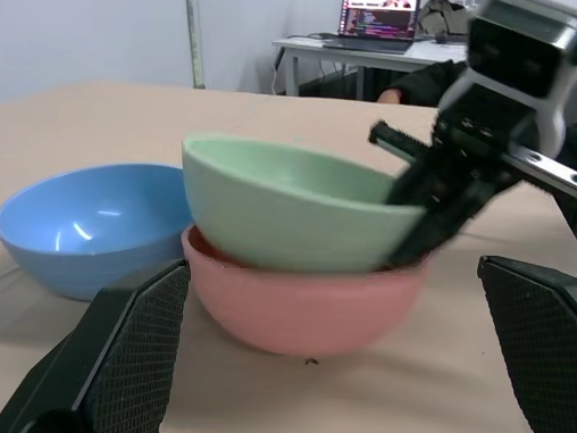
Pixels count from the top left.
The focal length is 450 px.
Work out which of the surface at (101,363) and the surface at (431,250) is closer to the camera.
The surface at (101,363).
Work out which of the surface at (21,343) and the pink bowl at (300,301) is closer to the camera.
The pink bowl at (300,301).
Work out which of the surface at (222,203) and the surface at (108,188) is closer to the camera.
The surface at (222,203).
Guess how far the surface at (318,306) is from the lens. Give it in centimetres. Round it. Don't use digits.
Twenty centimetres.
Depth estimate for the surface at (333,429), please. Give it in centimetres. Round it. Don't use digits.
Twenty centimetres.
Using depth, how far is the surface at (431,250) from the pink bowl at (300,301) in centimetres? Round it. Don't use digits.
Six centimetres.
